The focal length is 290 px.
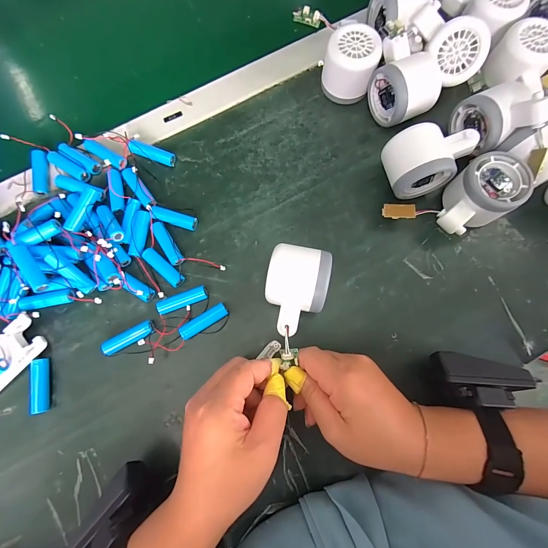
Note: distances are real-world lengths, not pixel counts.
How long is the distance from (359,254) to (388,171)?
95mm

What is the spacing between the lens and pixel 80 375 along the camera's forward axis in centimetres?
29.2

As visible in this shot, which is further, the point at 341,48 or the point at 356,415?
the point at 341,48

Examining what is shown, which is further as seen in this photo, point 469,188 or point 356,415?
point 469,188

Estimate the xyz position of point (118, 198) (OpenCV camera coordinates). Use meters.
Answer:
(-0.170, -0.082, 0.314)

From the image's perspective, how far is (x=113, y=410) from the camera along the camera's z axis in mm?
285

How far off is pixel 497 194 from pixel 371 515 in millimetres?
296

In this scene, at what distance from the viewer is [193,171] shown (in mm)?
335

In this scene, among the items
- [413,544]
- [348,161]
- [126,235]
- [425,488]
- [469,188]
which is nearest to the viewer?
[413,544]

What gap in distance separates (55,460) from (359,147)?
45.2 centimetres

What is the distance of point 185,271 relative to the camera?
311mm

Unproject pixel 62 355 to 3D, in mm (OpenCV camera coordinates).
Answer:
(-217, 84, 295)

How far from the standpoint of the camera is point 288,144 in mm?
340

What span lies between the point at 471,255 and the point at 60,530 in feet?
1.566

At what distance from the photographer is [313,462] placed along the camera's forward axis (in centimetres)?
27.0

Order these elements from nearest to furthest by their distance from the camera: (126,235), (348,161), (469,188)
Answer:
(469,188) → (126,235) → (348,161)

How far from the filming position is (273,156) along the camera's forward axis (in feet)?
1.107

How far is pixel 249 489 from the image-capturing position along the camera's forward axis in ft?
0.639

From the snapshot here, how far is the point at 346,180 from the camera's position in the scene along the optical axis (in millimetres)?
329

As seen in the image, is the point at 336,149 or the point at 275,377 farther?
the point at 336,149

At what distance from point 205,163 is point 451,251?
0.292 meters

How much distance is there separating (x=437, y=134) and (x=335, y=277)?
174 mm

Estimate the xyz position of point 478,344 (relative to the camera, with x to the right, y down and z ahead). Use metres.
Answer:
(0.205, 0.070, 0.289)
